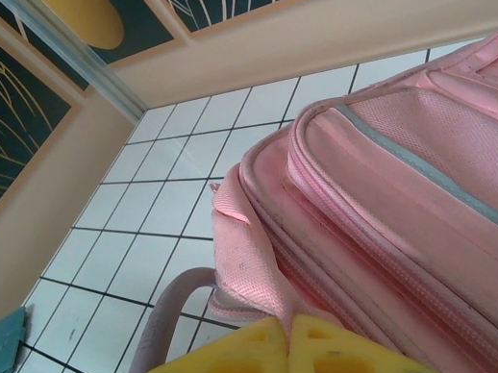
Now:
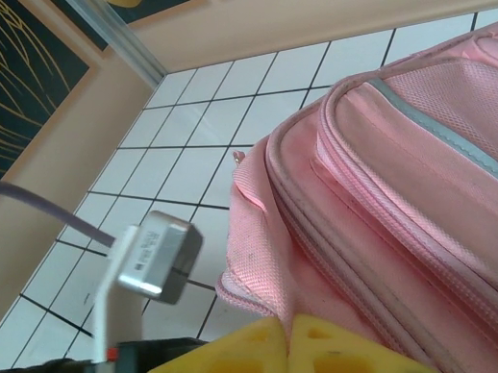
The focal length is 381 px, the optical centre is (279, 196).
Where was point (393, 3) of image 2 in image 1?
[355, 41]
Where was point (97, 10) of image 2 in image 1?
[78, 52]
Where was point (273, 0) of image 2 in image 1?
[245, 40]
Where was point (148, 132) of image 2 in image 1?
[130, 166]
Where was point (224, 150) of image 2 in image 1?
[203, 182]
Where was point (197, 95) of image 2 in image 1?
[177, 130]
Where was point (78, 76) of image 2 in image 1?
[60, 115]
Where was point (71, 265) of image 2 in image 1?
[56, 302]
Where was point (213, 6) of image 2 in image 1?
[189, 46]
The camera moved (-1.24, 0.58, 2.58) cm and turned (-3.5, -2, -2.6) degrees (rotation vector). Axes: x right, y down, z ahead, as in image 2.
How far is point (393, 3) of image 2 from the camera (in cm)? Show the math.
Same point in image 1: (355, 41)
Lens distortion: small
Without the rotation = (355, 41) rotated by (3.5, 2, 2.6) degrees = (379, 16)
Disparity in x = 379 − 393 = -14 px
Pixels from centre = 379 − 279 = 100 px
Depth = (focal length × move right − pixels from centre × move ahead) / disparity = (381 × (-1.24) − 100 × 2.58) / (-14) = (-472.44 − 258) / (-14) = -730.44 / (-14) = 52.2 cm
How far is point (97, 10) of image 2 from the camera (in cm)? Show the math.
Same point in image 1: (78, 52)
Lens distortion: small
Without the rotation = (78, 52) rotated by (3.5, 2, 2.6) degrees = (97, 19)
Disparity in y = 19 − 10 = 9 px, too small to triangulate
Estimated depth ≈ 72.7 cm
